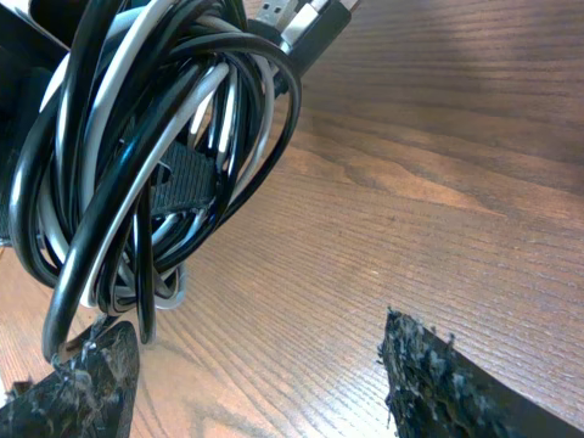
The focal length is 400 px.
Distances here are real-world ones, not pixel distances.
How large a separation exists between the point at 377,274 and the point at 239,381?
138mm

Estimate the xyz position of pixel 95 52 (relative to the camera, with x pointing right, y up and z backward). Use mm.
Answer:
(-46, 39, -88)

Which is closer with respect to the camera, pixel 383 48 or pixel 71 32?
pixel 71 32

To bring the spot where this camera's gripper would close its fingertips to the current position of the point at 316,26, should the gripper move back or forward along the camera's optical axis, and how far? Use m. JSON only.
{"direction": "forward", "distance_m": 0.044}

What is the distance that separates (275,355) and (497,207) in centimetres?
17.3

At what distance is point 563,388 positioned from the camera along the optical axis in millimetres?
188

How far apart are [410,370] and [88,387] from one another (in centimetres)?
6.0

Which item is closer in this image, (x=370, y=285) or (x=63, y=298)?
(x=63, y=298)

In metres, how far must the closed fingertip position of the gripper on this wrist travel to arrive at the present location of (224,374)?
0.239

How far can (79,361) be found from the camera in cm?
6.9

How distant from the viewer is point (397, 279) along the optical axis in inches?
9.74

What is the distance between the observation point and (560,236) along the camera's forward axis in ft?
0.669

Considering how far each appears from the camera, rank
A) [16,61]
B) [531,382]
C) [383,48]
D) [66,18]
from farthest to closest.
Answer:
[383,48], [531,382], [66,18], [16,61]

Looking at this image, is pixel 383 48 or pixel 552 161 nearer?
pixel 552 161

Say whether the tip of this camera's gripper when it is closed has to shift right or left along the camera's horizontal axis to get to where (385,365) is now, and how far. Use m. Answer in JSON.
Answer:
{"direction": "right", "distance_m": 0.031}

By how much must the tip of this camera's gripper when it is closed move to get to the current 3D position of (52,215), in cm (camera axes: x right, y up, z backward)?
(-5.4, 3.5, -0.5)

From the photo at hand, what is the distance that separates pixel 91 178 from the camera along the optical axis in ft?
0.317

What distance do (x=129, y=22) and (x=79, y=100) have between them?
0.97 inches

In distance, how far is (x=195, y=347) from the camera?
0.340 meters

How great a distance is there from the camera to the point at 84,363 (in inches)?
2.71

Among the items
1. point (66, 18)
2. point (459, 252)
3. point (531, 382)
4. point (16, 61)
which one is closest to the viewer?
point (16, 61)

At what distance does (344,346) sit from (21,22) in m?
0.239

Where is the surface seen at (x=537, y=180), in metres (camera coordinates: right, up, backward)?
(0.125, 0.020, -0.216)

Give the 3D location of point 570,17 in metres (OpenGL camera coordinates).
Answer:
(0.148, 0.108, -0.226)

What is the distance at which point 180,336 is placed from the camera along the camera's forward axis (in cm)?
35.5

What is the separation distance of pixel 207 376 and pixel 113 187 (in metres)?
0.272

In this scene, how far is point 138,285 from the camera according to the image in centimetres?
11.1
